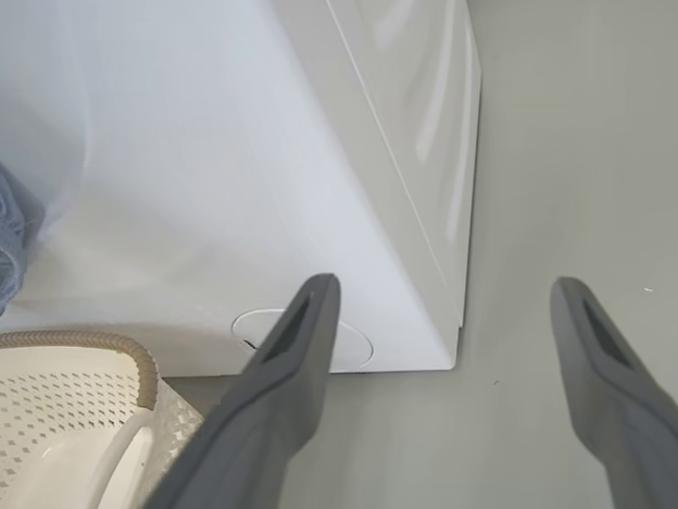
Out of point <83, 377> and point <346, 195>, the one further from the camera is point <83, 377>.
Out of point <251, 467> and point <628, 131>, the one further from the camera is point <628, 131>.
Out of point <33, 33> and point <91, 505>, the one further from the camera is point <91, 505>.
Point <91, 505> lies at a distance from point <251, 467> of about 299 mm.
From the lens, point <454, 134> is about 454 mm away.
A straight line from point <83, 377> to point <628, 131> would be 544 mm long.
